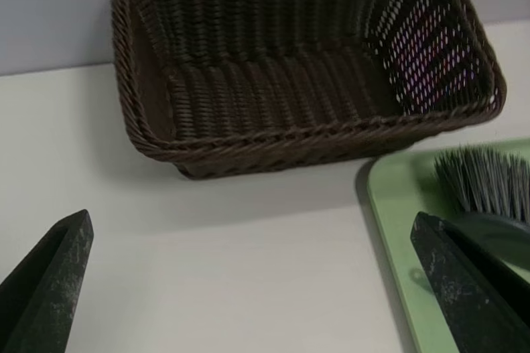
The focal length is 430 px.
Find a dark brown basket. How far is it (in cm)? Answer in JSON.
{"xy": [273, 82], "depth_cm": 45.1}
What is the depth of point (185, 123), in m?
0.428
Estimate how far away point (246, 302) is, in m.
0.369
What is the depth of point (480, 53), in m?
0.341
